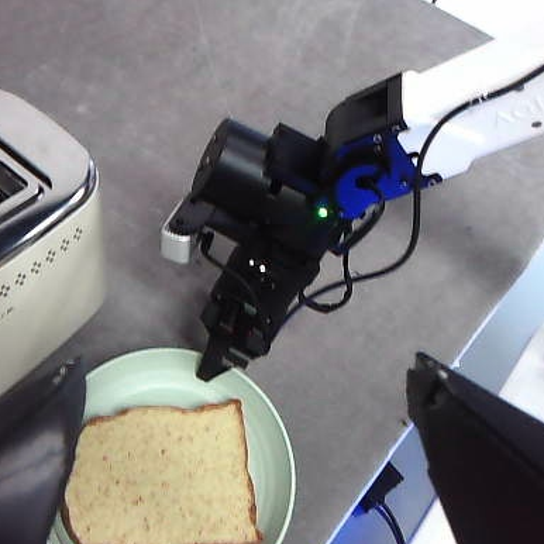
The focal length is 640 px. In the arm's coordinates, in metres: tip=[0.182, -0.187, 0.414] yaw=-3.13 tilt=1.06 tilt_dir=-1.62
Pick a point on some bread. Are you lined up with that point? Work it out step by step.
Bread: at (162, 475)
Going straight down, the gripper lands: below the image
Error right in the image ≈ -0.028 m
Error up in the image ≈ 0.118 m
Image right, in the arm's axes = (cos(yaw), sin(yaw)) = (cos(-3.13), sin(-3.13)) = (-1.000, -0.012)
Image up, in the arm's axes = (-sin(yaw), cos(yaw)) = (0.012, -1.000)
Move = error right × image right + error up × image up = -0.028 × (-1.000, -0.012) + 0.118 × (0.012, -1.000) = (0.029, -0.118) m
Goal = tip + move = (0.182, -0.187) + (0.029, -0.118) = (0.211, -0.305) m
Length of the move = √(0.029² + (-0.118)²) = 0.122 m
Lined up (within 0.02 m)? 0.122 ≥ 0.02, so no
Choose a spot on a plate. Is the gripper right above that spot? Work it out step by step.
Plate: at (272, 453)
Going straight down, the gripper lands: below the image
Error right in the image ≈ 0.059 m
Error up in the image ≈ 0.139 m
Image right, in the arm's axes = (cos(yaw), sin(yaw)) = (cos(-3.13), sin(-3.13)) = (-1.000, -0.012)
Image up, in the arm's axes = (-sin(yaw), cos(yaw)) = (0.012, -1.000)
Move = error right × image right + error up × image up = 0.059 × (-1.000, -0.012) + 0.139 × (0.012, -1.000) = (-0.057, -0.140) m
Goal = tip + move = (0.182, -0.187) + (-0.057, -0.140) = (0.125, -0.327) m
Length of the move = √((-0.057)² + (-0.140)²) = 0.151 m
Lined up (within 0.02 m)? 0.151 ≥ 0.02, so no
